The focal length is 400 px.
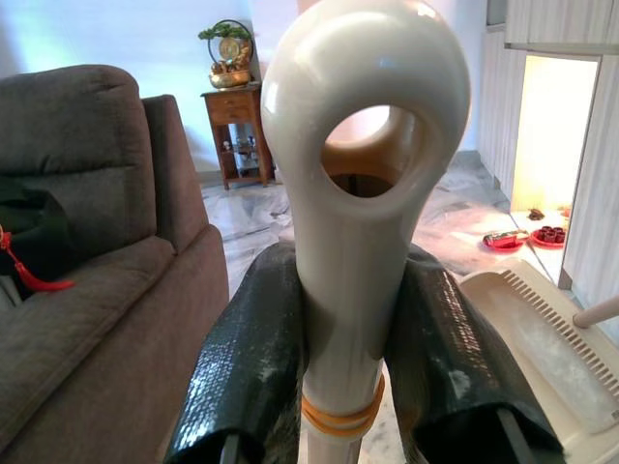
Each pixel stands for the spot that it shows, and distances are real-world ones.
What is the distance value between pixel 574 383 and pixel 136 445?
2.703 feet

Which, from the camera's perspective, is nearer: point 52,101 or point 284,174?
point 284,174

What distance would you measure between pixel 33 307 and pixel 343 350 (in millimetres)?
903

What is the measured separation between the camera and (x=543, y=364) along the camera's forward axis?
1.793ft

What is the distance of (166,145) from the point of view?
0.975 meters

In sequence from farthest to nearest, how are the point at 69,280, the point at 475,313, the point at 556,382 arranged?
the point at 69,280 > the point at 556,382 > the point at 475,313

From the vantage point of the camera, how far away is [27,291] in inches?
32.51

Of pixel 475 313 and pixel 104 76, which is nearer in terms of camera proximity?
pixel 475 313

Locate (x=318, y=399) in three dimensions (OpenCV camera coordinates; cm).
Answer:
(0.1, 4.3, 10.0)

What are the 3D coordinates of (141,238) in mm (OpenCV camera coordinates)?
(-398, 14, 913)

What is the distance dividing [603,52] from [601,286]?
0.658 meters

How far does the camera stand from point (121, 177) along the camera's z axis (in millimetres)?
871

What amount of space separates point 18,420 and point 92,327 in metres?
0.219

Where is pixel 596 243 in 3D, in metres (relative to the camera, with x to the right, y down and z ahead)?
(0.819, 0.031, 1.142)

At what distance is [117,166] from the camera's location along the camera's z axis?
86.9 centimetres

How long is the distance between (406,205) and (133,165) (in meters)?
0.931

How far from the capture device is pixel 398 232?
6.5cm

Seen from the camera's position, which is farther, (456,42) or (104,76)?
(104,76)

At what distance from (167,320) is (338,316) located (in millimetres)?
904

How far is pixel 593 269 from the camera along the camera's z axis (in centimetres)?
116.4

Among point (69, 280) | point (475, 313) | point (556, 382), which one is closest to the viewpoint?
point (475, 313)

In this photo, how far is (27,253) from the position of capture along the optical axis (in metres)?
0.786

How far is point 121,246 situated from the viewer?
2.915ft
